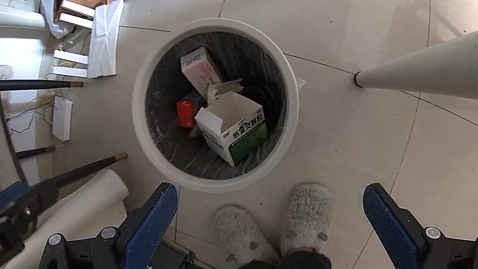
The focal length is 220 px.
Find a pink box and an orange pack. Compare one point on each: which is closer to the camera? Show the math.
Pink box: pixel (199, 67), depth ~ 34.2 cm
Orange pack: pixel (186, 112), depth ~ 39.6 cm
Compare the depths: 34.2 < 39.6
Closer to the camera: pink box
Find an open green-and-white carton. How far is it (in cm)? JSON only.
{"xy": [235, 128], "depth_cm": 33.6}
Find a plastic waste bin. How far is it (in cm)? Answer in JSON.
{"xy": [214, 106], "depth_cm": 37.8}
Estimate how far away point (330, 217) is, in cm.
53.0
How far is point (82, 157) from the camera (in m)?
0.634
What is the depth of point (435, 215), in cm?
55.9
